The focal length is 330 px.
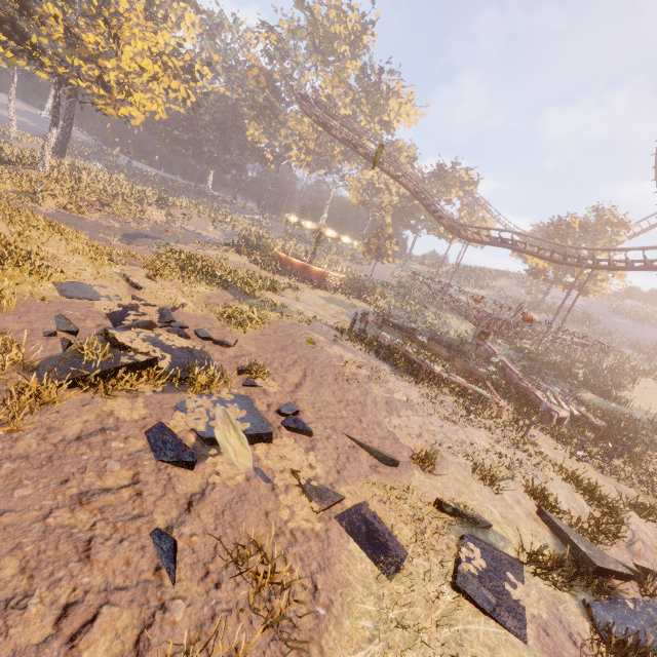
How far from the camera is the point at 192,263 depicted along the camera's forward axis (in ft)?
57.8

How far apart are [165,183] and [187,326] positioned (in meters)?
75.1

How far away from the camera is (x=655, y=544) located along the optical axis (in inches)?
316

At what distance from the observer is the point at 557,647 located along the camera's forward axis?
4688mm

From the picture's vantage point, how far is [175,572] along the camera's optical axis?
3.78 m

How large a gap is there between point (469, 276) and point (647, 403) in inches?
1751

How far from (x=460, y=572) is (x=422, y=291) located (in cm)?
4536

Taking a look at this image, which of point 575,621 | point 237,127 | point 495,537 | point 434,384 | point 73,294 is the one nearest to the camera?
point 575,621

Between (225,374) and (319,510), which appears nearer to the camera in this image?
(319,510)

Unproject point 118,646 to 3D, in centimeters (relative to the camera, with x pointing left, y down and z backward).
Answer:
(194, 294, -304)

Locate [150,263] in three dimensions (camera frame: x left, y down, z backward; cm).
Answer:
(826, -302, -1524)

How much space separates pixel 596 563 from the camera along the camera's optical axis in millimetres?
5902

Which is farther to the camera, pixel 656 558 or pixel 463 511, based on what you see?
pixel 656 558

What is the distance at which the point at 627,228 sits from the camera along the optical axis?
3706 cm

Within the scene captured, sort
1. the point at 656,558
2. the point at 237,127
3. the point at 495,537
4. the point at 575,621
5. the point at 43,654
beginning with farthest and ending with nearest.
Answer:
the point at 237,127, the point at 656,558, the point at 495,537, the point at 575,621, the point at 43,654

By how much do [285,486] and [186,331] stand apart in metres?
6.49

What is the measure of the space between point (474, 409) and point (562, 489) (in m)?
3.39

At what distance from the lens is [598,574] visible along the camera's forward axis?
595 centimetres

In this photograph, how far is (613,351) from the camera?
39312mm

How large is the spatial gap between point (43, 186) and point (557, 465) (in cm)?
3353

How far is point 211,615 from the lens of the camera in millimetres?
3531

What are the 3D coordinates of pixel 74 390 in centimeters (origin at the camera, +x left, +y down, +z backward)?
(463, 113, -599)

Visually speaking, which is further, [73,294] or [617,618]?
[73,294]
